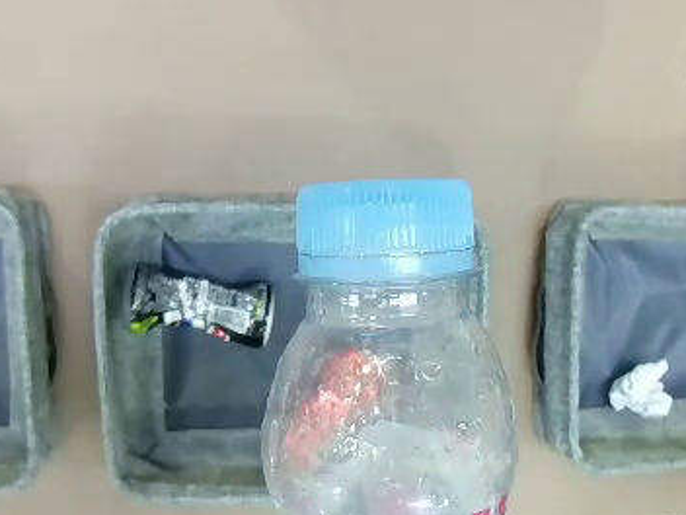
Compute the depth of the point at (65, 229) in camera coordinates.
about 21 in
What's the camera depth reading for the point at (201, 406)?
about 22 in
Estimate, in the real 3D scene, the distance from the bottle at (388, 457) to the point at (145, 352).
about 19 in
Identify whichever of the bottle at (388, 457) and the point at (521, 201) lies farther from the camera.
the point at (521, 201)
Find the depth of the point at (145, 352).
about 22 in
